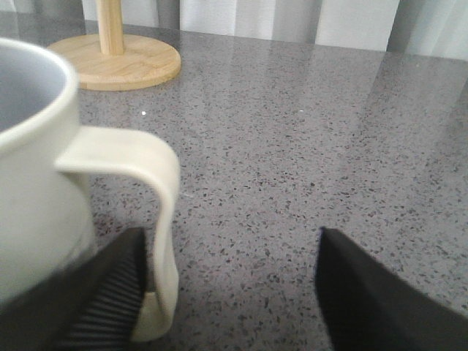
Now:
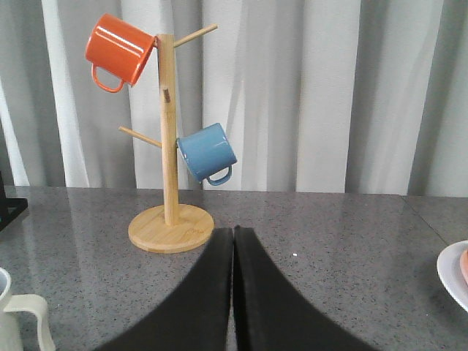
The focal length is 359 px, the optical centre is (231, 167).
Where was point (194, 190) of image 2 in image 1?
[167, 29]
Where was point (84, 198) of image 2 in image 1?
out of view
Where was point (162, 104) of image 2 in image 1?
out of view
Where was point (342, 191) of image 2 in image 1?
[383, 50]
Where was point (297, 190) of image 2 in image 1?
[317, 43]
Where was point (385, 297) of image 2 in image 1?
[455, 180]
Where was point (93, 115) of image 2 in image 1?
out of view
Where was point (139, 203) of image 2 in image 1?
[77, 33]
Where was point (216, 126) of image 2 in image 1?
out of view
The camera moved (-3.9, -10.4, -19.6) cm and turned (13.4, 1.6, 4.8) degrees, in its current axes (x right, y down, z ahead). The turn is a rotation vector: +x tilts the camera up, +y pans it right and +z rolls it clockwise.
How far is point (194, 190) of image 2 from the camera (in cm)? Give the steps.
Match in image 1: (167, 29)
Lens distortion: small
Corrected for the turn = (167, 29) rotated by (-13.4, -1.6, -4.8) degrees = (153, 124)
Disparity in y = 124 - 190 = -66 px
Pixels from centre = 124 - 167 = -43 px
Depth = (focal length * move down - pixels from centre * move ahead) / disparity = (359 * (-10.4) - (-43) * (-19.6)) / (-66) = (-3733.6 - 842.8) / (-66) = -4576.4 / (-66) = 69.3 cm
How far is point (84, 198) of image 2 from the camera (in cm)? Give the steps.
Match in image 1: out of view, so can't triangulate
Depth by eye ~ 65.9 cm
